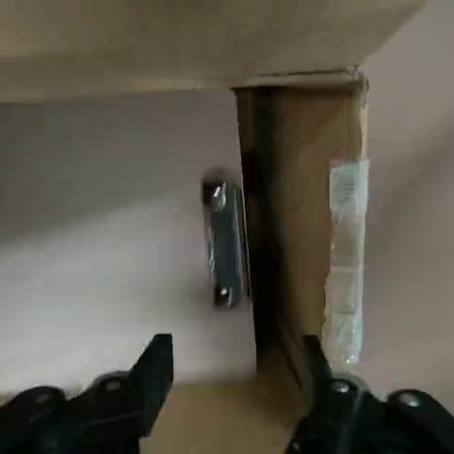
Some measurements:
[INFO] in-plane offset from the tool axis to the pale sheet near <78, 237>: 12 cm left and 3 cm up
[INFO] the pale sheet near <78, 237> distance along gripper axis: 10 cm
